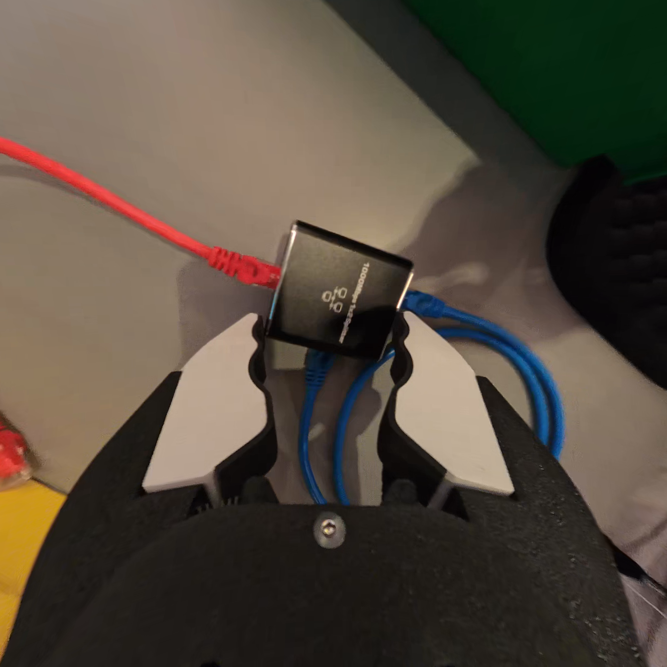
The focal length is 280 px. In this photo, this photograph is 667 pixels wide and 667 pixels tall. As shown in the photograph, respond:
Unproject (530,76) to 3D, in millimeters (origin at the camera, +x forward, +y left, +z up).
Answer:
(127, -90, 117)

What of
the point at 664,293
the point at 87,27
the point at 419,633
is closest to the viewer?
the point at 419,633

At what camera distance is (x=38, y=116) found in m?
0.13

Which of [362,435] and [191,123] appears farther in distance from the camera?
[362,435]

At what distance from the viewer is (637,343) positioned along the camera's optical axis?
171 millimetres

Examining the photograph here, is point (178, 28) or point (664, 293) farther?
point (664, 293)

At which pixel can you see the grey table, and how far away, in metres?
(180,90), 0.135 metres

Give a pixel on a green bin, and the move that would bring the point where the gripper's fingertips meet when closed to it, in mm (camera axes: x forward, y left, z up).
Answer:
(577, 72), offset (-30, -101, 98)

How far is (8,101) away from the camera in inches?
5.05

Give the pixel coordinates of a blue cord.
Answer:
[480, 324]

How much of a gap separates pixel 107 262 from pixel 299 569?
0.543 feet

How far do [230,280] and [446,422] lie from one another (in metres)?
0.13

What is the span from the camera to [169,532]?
0.159 ft

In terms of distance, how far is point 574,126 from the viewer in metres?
0.13

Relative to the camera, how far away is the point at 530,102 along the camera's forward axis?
5.42 inches

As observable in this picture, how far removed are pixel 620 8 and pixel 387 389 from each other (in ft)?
0.57

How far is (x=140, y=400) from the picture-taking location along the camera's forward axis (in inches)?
6.14

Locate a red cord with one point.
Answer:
(151, 223)

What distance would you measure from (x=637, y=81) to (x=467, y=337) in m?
0.12

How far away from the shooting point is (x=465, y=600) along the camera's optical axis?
4.2 centimetres

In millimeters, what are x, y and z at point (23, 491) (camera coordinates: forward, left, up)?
(146, 161, -82)

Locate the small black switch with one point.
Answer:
[339, 289]
